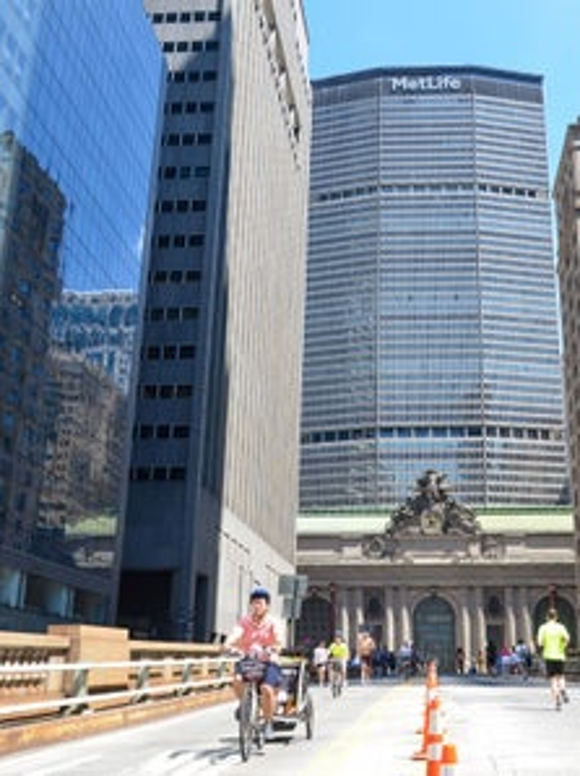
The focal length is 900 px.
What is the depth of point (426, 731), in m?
5.539
